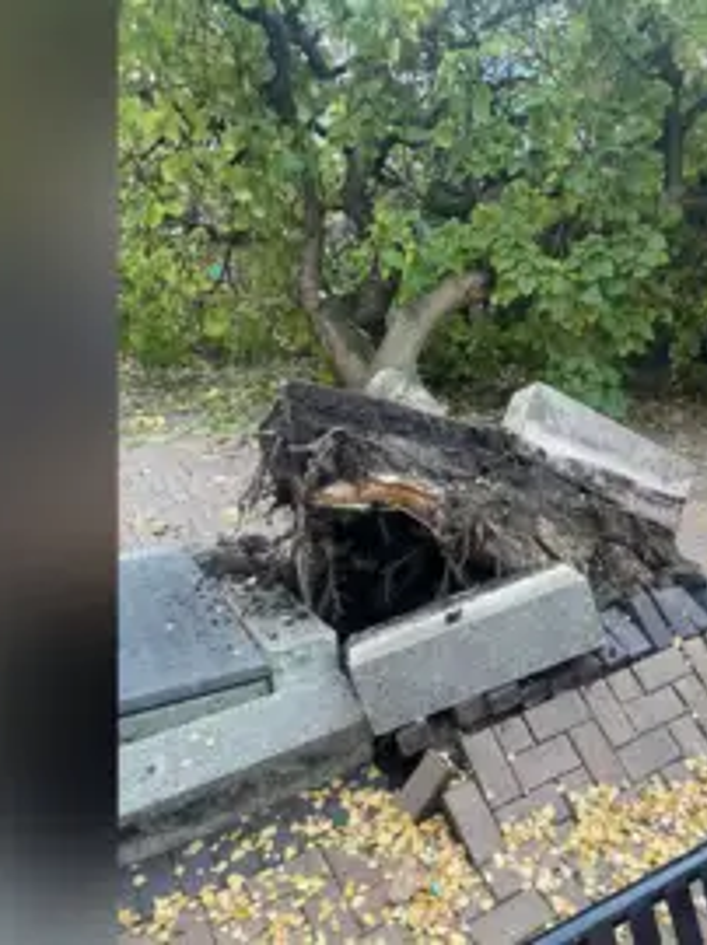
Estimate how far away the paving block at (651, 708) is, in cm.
237.3
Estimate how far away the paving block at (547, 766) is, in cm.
220.1
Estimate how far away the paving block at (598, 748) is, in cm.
224.1
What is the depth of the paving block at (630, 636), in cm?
257.8
